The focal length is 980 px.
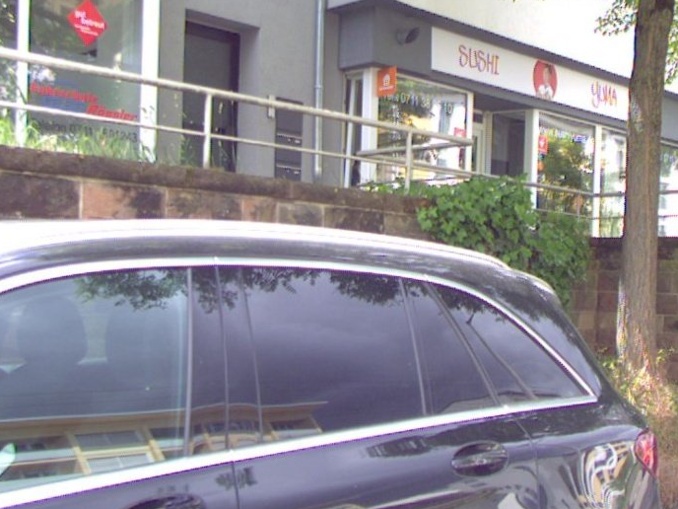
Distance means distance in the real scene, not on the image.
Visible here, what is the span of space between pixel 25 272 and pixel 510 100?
12.2 m

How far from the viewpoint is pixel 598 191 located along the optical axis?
10192 mm

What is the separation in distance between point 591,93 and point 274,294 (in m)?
13.0

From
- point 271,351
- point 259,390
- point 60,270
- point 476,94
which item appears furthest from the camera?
point 476,94

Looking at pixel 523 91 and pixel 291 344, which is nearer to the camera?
pixel 291 344

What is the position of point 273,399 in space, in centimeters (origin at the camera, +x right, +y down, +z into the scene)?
(-23, 48, 336)

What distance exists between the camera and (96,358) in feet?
6.63

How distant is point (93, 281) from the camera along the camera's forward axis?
212 cm

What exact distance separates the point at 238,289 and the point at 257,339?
0.16 metres

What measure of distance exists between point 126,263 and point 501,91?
37.7ft

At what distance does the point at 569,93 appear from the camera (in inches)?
553

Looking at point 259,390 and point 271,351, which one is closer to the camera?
point 271,351

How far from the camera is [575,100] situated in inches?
556

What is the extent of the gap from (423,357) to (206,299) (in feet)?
2.32

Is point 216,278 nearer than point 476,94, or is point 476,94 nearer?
point 216,278

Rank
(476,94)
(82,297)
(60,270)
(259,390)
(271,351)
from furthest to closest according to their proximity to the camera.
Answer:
(476,94) → (259,390) → (271,351) → (82,297) → (60,270)

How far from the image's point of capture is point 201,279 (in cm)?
224

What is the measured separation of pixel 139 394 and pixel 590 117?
40.1 ft

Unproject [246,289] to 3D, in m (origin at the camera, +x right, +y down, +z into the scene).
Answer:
(-0.22, 0.08, 2.29)

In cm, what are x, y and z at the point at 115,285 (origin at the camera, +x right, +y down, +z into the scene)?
(-50, 7, 216)

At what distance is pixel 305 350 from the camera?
2536mm

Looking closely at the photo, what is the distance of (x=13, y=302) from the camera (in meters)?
1.89

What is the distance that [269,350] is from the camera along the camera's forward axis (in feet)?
7.32
